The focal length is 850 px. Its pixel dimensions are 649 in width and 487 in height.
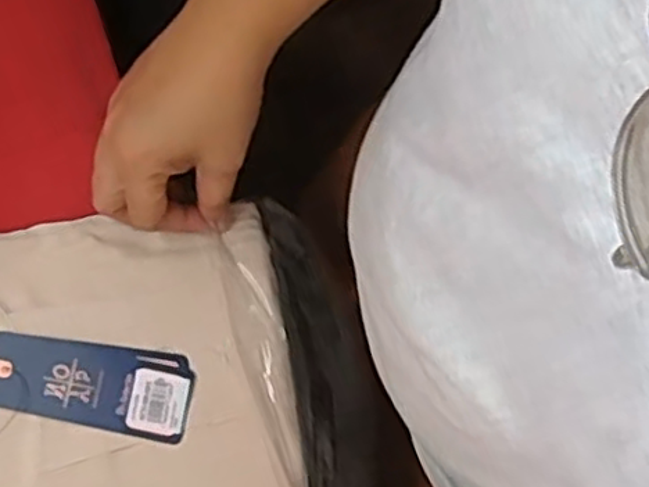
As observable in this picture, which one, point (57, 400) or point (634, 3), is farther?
point (57, 400)

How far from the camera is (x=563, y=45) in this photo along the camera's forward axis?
0.25 meters

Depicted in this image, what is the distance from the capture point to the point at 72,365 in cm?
48.2

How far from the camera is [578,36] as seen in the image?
243mm

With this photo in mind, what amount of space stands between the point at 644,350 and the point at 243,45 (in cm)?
28.0

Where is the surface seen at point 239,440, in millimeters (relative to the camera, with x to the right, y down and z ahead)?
(-50, 115, 488)

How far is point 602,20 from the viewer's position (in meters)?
0.23

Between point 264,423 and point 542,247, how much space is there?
256 millimetres

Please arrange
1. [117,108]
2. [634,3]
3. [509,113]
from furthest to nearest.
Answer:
1. [117,108]
2. [509,113]
3. [634,3]

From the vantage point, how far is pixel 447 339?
0.35 m

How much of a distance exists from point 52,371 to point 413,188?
24.6 cm

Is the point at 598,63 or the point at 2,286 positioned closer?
the point at 598,63

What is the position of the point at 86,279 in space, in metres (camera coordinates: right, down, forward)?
(-0.146, 0.022, 0.505)

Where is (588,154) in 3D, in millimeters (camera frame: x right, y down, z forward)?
(72, -24, 255)

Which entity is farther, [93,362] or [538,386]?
[93,362]

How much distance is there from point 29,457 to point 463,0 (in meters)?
0.34

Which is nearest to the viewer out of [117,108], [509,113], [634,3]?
[634,3]

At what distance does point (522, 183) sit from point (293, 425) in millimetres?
264

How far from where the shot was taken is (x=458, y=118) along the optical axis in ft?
1.02

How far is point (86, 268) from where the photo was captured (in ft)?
1.67

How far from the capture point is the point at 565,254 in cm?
27.2

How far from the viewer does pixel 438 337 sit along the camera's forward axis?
0.35 meters

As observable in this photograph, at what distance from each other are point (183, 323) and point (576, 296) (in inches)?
11.17
